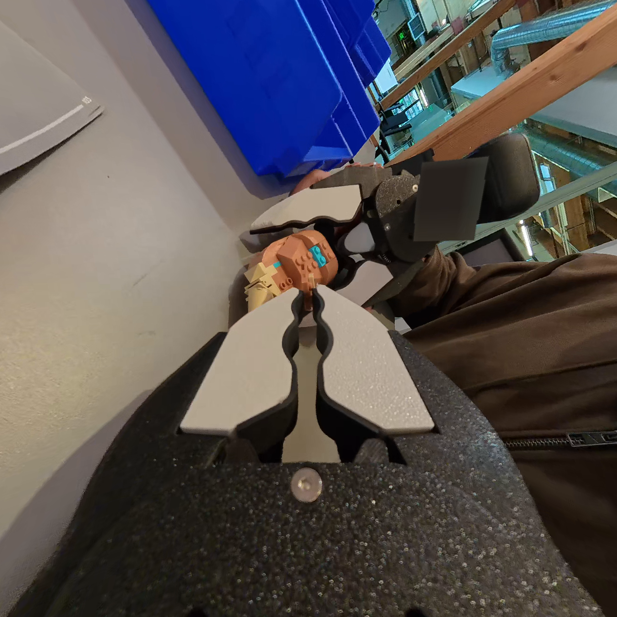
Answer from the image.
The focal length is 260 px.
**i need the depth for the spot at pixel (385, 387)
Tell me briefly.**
About 7.4 cm.

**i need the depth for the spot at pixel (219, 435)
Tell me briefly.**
About 6.2 cm.

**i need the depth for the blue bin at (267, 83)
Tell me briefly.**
About 20.6 cm.

